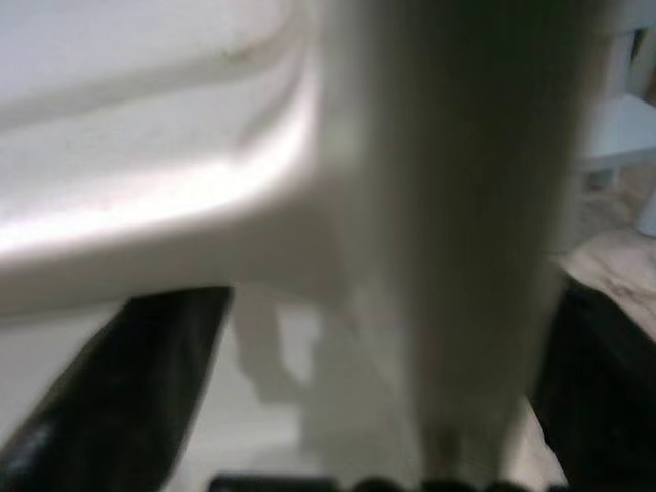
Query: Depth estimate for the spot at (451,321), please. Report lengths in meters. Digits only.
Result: 0.08
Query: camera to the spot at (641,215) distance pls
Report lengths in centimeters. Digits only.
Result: 97
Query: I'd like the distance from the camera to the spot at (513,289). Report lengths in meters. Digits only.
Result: 0.07
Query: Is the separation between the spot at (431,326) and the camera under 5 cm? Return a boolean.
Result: false
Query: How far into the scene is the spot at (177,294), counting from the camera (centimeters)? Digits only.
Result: 8
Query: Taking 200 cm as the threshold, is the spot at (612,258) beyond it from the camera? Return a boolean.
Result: false
